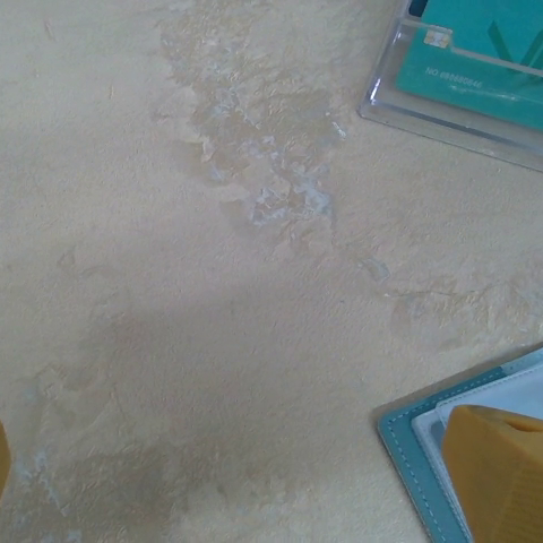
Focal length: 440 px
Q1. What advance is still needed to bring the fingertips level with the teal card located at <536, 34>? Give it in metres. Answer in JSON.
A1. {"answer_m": 0.154}

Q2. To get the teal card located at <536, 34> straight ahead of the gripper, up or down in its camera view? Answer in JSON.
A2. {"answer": "up"}

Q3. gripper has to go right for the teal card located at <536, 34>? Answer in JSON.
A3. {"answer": true}

